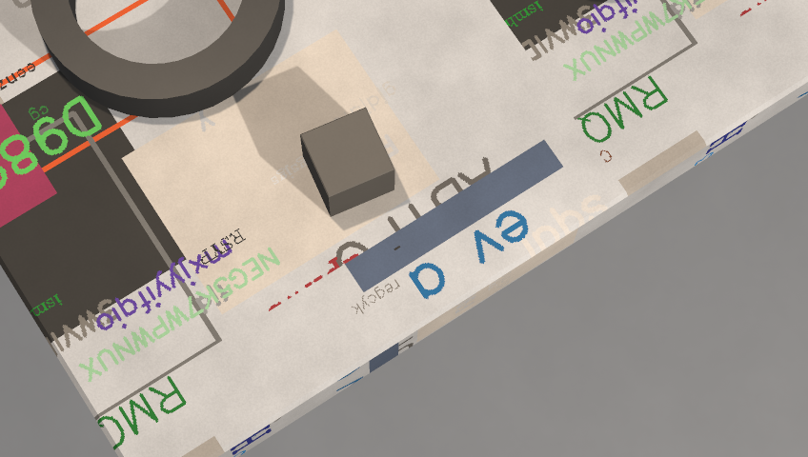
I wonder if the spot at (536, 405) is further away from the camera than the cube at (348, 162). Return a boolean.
true
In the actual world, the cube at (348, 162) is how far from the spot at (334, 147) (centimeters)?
0.9 cm
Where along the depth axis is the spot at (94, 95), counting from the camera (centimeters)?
81.2 cm
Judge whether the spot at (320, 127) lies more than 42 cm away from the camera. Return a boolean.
true
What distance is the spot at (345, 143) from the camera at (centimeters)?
78.6 cm
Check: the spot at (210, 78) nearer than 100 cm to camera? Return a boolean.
true
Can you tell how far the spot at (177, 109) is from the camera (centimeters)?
81.1 cm
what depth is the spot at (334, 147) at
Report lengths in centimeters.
78.5 cm
